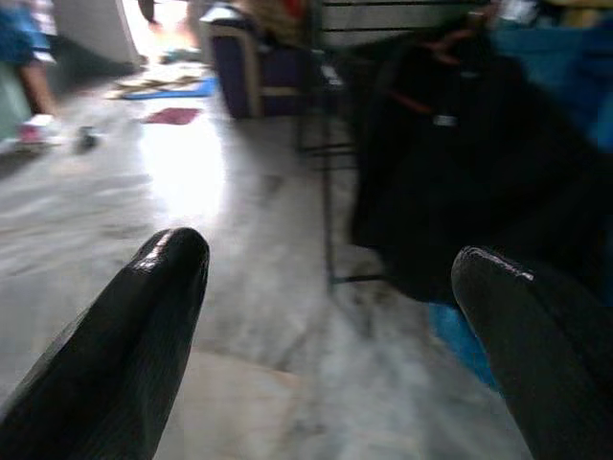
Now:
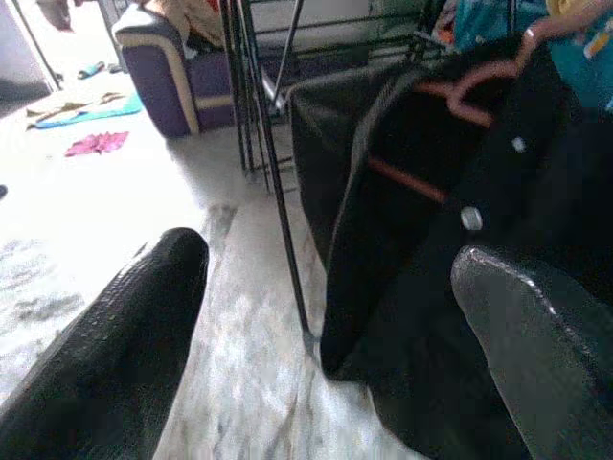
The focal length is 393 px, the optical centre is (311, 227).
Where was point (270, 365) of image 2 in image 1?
[296, 295]
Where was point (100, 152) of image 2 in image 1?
[174, 123]
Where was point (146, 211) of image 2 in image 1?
[208, 172]
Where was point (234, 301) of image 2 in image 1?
[272, 247]
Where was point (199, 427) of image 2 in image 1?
[234, 328]
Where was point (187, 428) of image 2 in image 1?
[223, 327]
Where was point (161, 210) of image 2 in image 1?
[221, 173]
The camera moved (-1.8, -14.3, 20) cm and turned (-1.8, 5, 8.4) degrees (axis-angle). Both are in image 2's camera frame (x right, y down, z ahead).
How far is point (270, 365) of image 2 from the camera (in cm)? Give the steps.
Match in image 1: (296, 295)
Lens distortion: small
Without the rotation = (296, 295) rotated by (1.8, -5, -8.4) degrees = (271, 287)
Parallax in y = 287 − 365 = -78 px
Pixels from centre = 287 − 227 = 60 px
Depth = (focal length × move down − pixels from centre × move ahead) / parallax = (393 × (-14.3) − 60 × 20) / (-78) = (-5619.9 − 1200) / (-78) = -6819.9 / (-78) = 87.4 cm
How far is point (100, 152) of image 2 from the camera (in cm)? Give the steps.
Match in image 1: (174, 123)
Lens distortion: small
Without the rotation = (174, 123) rotated by (1.8, -5, -8.4) degrees = (117, 130)
Parallax in y = 130 − 152 = -22 px
Pixels from centre = 130 − 227 = -97 px
Depth = (focal length × move down − pixels from centre × move ahead) / parallax = (393 × (-14.3) − (-97) × 20) / (-22) = (-5619.9 − (-1940)) / (-22) = -3679.9 / (-22) = 167.3 cm
